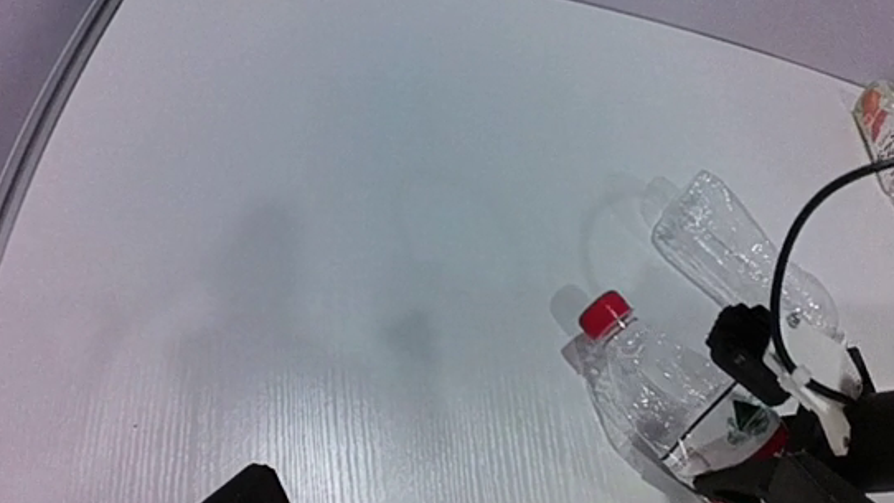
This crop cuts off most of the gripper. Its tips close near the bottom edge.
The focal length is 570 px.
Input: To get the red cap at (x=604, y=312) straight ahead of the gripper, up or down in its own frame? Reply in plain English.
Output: For pointing at the red cap at (x=604, y=312), the required vertical shift in the gripper's own frame is down.
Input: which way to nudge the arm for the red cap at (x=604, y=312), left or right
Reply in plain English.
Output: With respect to the fingers, the red cap at (x=604, y=312) is located on the right.
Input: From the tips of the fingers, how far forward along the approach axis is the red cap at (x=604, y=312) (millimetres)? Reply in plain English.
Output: Projected onto the approach axis, the distance from the fingertips to the red cap at (x=604, y=312) comes to 232 mm.
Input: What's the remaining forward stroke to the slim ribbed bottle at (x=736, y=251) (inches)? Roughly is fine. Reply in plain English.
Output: The forward offset of the slim ribbed bottle at (x=736, y=251) from the gripper's fingertips along the gripper's pointing direction is 12 in.
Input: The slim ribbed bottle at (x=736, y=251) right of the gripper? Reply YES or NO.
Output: YES.
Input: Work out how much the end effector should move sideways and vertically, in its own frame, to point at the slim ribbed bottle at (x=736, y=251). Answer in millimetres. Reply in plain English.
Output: Aligning the claw with the slim ribbed bottle at (x=736, y=251) in the end effector's frame takes 187 mm right and 141 mm down.
